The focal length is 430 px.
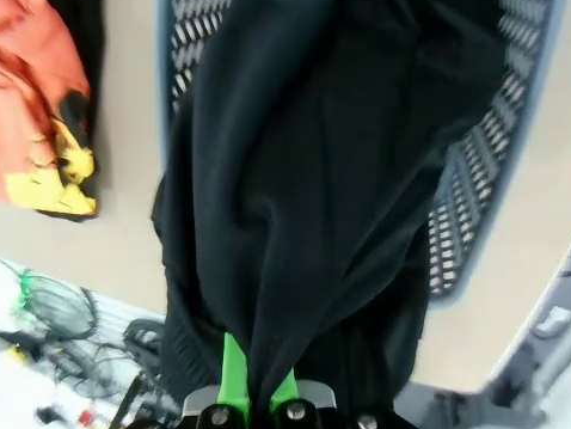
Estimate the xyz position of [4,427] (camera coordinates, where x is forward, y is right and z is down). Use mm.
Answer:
(917, -781, 570)

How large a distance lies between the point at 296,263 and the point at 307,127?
0.04m

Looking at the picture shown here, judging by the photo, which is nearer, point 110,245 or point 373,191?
point 373,191

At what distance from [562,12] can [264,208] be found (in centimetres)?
19.0

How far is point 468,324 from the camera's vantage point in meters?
0.47

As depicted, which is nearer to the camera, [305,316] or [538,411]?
[305,316]

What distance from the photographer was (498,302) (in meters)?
0.44

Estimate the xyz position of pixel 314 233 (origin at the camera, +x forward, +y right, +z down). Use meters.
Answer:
(0.127, 0.009, 0.006)

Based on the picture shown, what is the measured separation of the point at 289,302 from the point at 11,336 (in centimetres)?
123.7

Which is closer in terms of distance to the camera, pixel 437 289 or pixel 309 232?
pixel 309 232

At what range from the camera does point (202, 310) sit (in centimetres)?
14.6

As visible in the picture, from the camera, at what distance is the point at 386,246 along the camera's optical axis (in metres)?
0.14

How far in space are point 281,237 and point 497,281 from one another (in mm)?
381

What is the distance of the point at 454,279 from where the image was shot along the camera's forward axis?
29.6 centimetres

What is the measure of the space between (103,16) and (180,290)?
0.34 metres

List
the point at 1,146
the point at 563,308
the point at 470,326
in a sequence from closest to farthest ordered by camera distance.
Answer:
the point at 1,146, the point at 470,326, the point at 563,308

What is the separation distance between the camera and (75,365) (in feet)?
3.42

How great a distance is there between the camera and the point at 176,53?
0.26m

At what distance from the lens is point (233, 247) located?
0.428 ft

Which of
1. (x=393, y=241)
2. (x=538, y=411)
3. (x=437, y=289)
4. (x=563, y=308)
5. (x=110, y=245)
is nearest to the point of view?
(x=393, y=241)

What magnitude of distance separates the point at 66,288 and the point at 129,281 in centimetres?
40.7

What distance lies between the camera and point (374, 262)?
0.14m

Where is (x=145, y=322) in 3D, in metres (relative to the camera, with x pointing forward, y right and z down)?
(0.848, -0.291, 0.219)
